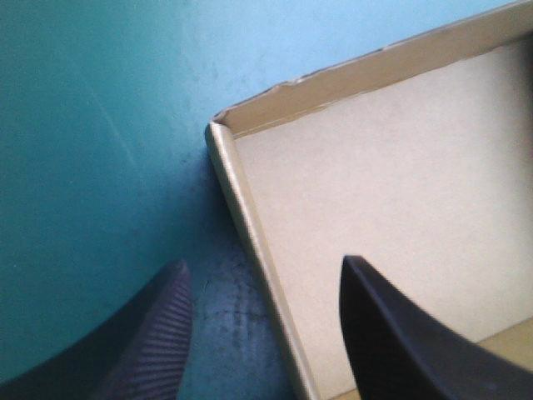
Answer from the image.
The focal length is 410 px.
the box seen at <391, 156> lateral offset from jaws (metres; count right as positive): 0.079
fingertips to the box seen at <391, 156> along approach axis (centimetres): 14.1
